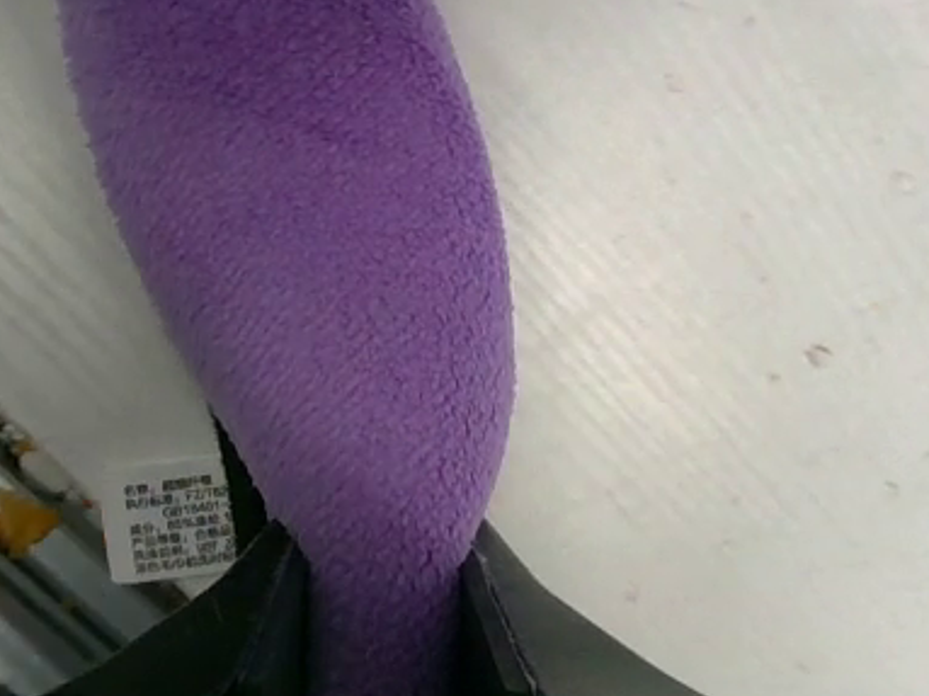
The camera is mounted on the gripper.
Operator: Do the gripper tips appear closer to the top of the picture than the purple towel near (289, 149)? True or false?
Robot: False
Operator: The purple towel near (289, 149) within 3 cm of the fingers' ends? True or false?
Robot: False
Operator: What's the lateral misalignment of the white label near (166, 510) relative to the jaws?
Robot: Left 3.8 cm
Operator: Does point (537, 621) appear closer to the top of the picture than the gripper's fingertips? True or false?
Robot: False
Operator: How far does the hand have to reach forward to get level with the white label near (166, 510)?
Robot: 1.1 cm
